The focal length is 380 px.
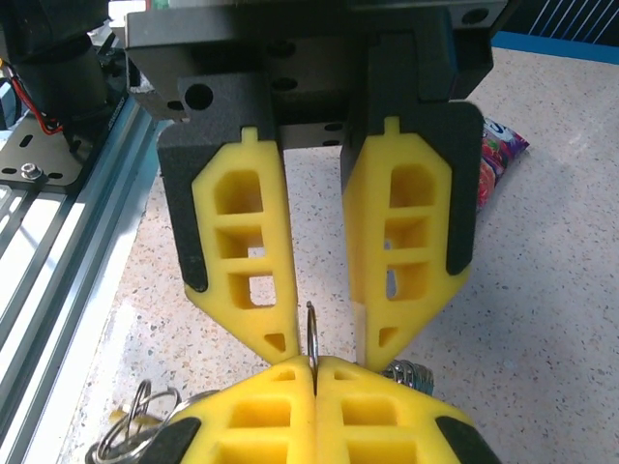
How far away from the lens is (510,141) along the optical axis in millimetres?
371

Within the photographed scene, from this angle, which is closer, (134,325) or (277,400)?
(277,400)

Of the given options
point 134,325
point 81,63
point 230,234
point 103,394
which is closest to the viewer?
point 230,234

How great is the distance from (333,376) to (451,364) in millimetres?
214

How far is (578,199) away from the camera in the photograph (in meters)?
0.377

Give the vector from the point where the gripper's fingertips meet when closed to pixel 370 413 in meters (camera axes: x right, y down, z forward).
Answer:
(0.010, -0.001, -0.021)

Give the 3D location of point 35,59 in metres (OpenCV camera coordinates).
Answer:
(-0.203, -0.130, 0.276)

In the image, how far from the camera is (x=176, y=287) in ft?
0.883

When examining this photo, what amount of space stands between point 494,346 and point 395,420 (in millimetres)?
240

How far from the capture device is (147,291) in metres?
0.265

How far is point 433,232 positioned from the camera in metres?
0.090

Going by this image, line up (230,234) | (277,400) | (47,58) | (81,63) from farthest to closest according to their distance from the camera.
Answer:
(81,63)
(47,58)
(230,234)
(277,400)

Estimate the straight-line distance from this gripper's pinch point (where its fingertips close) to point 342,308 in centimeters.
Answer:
18.6

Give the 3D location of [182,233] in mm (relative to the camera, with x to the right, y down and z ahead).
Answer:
(-30, -1, 88)

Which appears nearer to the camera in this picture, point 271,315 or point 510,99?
point 271,315

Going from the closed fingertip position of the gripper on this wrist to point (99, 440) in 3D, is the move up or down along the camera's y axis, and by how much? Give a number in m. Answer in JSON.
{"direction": "down", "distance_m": 0.080}

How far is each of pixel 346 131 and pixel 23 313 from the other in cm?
25.0

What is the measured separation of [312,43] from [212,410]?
77 mm

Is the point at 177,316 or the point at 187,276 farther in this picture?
the point at 177,316

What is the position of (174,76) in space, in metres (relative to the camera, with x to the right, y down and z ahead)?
(-0.033, -0.039, 0.091)

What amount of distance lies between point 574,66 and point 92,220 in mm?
645

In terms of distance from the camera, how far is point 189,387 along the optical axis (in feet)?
0.764

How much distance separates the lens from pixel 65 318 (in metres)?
0.250

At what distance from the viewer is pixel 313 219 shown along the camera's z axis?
0.320m

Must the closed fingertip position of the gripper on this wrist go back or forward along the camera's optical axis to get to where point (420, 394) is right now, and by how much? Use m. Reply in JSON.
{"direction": "back", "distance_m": 0.022}

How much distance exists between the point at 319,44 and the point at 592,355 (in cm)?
31.6

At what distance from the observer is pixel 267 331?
0.093 metres
